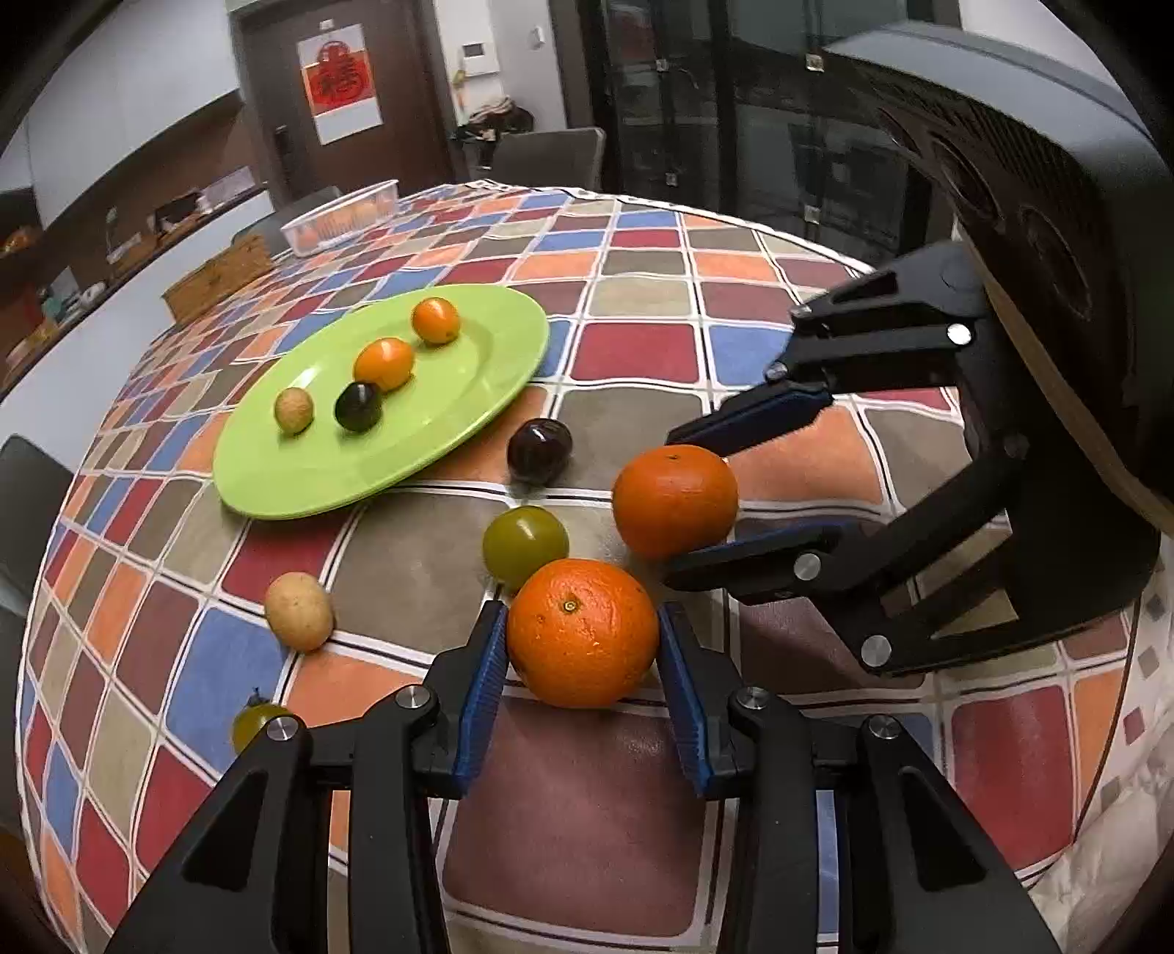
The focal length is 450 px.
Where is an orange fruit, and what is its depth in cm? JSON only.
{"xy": [580, 624], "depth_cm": 10.2}
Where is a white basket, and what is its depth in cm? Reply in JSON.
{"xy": [340, 220], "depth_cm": 61.8}
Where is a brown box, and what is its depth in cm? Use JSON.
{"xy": [242, 263], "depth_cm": 63.5}
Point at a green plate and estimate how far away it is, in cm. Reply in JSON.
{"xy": [271, 475], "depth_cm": 19.7}
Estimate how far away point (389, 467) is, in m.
0.176
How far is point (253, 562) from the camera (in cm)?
17.4
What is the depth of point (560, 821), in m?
0.101
